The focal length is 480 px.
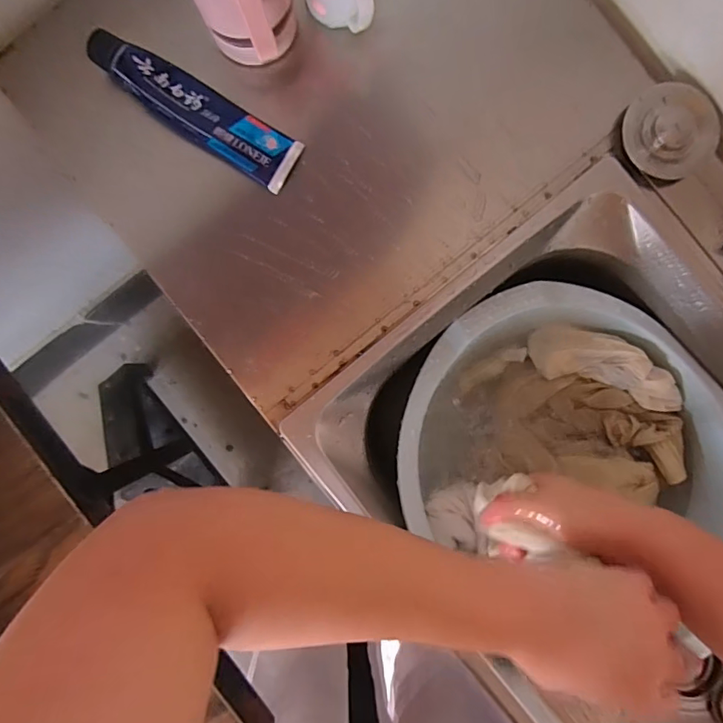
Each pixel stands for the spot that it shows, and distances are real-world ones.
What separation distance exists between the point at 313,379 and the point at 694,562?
0.31m

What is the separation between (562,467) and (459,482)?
11.5 centimetres

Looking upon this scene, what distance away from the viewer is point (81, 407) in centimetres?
120.3

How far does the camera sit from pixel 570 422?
54.2cm

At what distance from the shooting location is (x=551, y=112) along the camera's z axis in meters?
0.45

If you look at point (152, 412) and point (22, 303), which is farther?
point (152, 412)

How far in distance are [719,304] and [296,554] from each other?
1.449 feet

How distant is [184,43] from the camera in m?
0.44

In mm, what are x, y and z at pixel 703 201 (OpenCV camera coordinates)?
(320, -149, 452)

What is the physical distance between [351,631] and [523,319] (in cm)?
35.1

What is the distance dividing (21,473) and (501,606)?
457mm

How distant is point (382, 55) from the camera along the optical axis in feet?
1.49

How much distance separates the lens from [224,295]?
449 millimetres

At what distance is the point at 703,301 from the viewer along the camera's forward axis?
449mm

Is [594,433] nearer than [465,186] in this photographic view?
No

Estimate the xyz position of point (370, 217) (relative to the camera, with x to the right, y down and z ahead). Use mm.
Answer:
(9, -133, 446)

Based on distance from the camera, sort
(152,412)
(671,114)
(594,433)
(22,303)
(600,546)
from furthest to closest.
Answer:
(152,412), (22,303), (594,433), (671,114), (600,546)

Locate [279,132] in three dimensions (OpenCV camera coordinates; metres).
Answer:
(-0.075, -0.210, 0.444)

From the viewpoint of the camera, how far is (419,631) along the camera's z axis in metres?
0.27

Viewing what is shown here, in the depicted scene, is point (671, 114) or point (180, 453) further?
point (180, 453)

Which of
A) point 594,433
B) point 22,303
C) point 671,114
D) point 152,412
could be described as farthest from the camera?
point 152,412

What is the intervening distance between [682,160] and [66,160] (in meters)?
0.56

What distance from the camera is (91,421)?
1.20m
